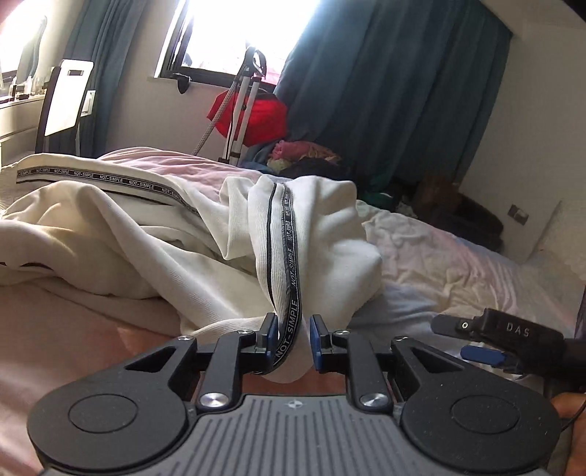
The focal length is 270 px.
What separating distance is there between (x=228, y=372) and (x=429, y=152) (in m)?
2.079

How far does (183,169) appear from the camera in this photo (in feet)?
1.808

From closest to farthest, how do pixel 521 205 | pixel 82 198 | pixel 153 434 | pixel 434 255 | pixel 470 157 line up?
pixel 153 434
pixel 82 198
pixel 434 255
pixel 521 205
pixel 470 157

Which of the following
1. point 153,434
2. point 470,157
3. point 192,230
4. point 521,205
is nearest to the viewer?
point 153,434

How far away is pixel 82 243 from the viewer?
209 millimetres

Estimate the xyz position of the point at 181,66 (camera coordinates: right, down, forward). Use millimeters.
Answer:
(-743, -1225, 1341)

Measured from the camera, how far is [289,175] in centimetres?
122.5

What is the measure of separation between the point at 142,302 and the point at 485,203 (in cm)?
212.4

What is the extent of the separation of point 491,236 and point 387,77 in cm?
120.0

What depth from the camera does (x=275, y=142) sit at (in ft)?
4.702

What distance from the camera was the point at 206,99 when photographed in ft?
4.620

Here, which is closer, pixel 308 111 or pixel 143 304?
pixel 143 304

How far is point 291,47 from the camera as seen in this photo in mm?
1374

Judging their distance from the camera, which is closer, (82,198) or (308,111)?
(82,198)

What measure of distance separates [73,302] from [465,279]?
80.1cm

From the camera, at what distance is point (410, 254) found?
623mm

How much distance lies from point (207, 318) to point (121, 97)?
6.120ft

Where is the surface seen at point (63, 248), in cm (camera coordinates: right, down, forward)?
(-22.6, -0.6, 19.3)

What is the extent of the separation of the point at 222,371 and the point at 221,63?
75.77 inches

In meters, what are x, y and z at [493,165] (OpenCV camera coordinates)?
(1.469, -0.668, 1.558)

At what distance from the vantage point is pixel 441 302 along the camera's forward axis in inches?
19.09

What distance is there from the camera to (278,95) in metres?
1.393

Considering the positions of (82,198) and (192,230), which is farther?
(192,230)
